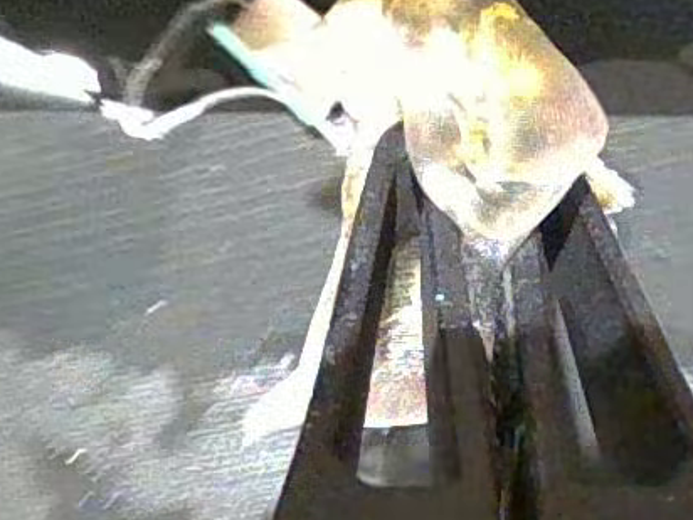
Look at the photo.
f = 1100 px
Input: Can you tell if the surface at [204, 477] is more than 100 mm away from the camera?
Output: Yes
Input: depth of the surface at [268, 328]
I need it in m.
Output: 0.17 m
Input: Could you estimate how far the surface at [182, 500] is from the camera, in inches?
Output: 7 in
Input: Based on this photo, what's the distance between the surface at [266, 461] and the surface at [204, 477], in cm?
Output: 1 cm
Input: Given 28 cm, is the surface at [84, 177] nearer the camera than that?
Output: Yes
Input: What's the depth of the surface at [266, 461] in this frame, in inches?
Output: 7 in
